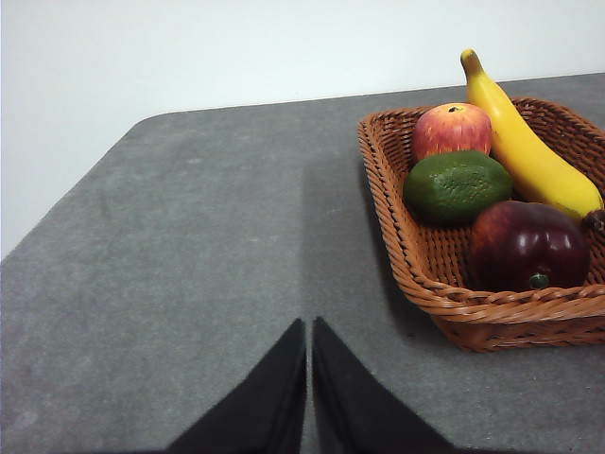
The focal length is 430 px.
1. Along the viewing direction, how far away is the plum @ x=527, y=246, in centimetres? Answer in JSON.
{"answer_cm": 24.6}
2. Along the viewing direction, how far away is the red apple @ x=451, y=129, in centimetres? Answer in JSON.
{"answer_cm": 36.1}
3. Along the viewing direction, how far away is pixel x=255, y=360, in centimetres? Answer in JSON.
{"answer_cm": 26.1}
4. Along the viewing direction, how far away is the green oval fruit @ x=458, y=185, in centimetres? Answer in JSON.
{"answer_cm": 31.4}
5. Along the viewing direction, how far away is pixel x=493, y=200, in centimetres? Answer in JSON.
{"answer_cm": 31.9}
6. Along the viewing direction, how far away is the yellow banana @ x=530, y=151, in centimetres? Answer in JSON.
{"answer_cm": 35.4}
